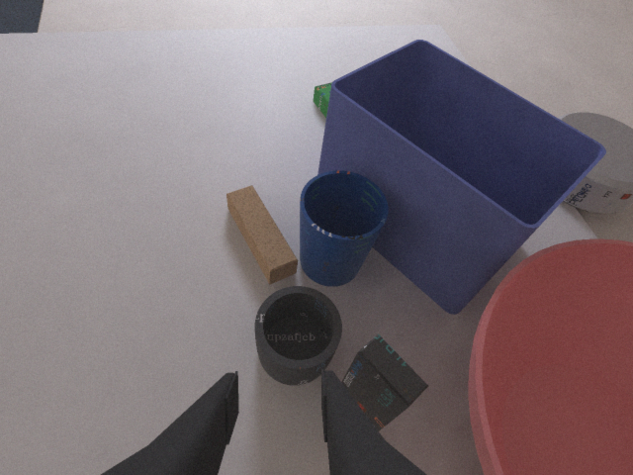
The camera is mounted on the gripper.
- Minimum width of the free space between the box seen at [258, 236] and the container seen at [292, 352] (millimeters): 21 mm
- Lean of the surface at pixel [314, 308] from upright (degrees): 1 deg
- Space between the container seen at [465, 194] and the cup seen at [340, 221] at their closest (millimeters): 5 mm
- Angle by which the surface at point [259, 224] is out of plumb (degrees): 90 deg
